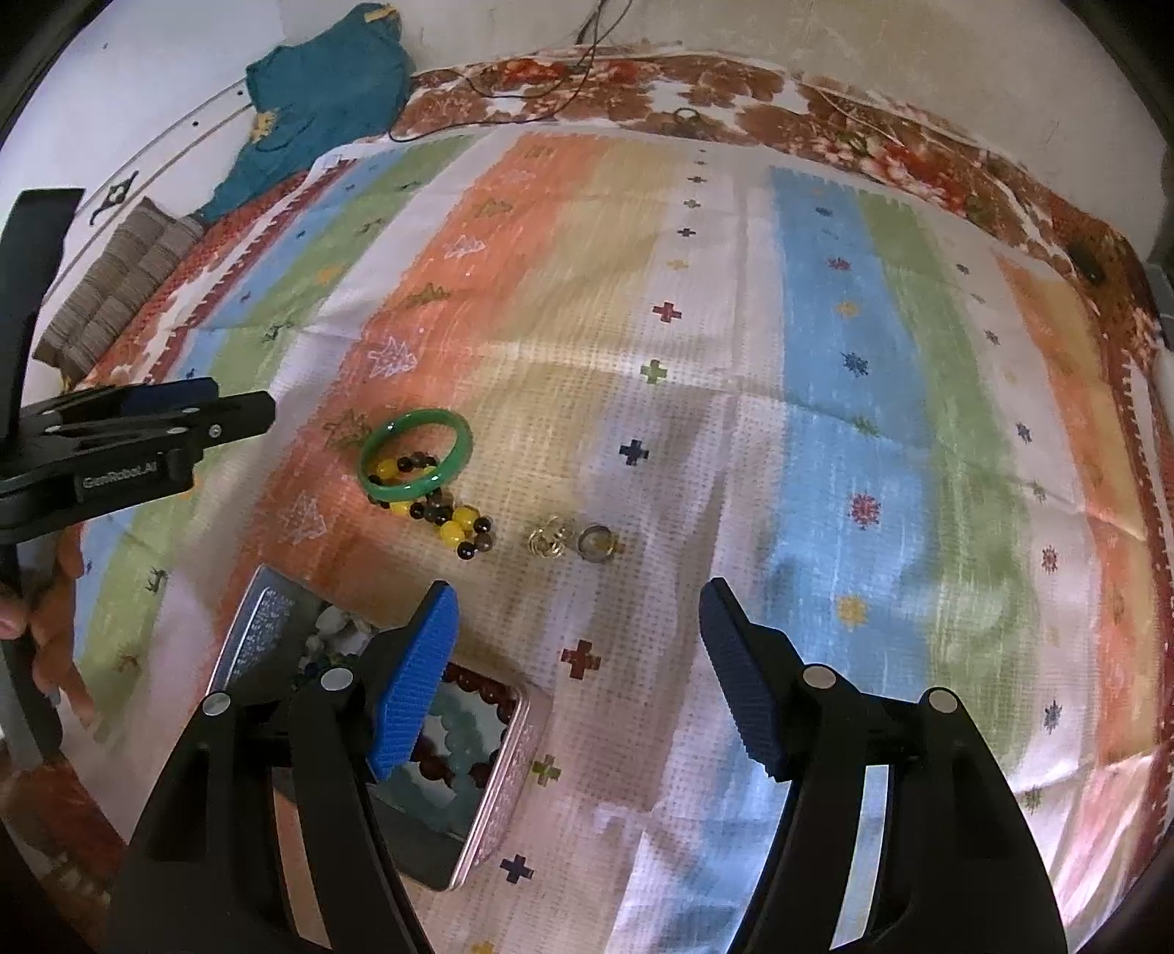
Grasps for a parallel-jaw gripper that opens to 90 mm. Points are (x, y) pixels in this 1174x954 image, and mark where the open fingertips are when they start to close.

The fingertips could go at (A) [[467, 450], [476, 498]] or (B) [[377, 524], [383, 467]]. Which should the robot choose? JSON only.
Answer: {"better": "B", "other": "misses"}

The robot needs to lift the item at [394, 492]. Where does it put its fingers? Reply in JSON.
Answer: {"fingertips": [[394, 523], [395, 470]]}

